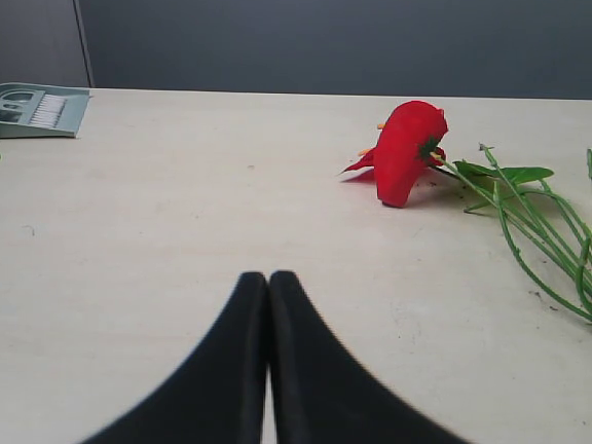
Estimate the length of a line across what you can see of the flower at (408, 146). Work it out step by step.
True span ≈ 8.5 cm
Edge pixels: (376, 184), (441, 109)
Span in pixels = sqrt((441 - 376)^2 + (184 - 109)^2) = 99 px
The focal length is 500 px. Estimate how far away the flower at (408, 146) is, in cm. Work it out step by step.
Depth = focal length * true span / span in pixels = 500 * 8.5 / 99 = 42.9 cm
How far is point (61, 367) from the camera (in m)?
0.31
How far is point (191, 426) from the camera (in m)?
0.06
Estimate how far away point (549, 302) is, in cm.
35.9
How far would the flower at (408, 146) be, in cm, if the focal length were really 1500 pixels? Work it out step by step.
Depth = focal length * true span / span in pixels = 1500 * 8.5 / 99 = 128.8 cm
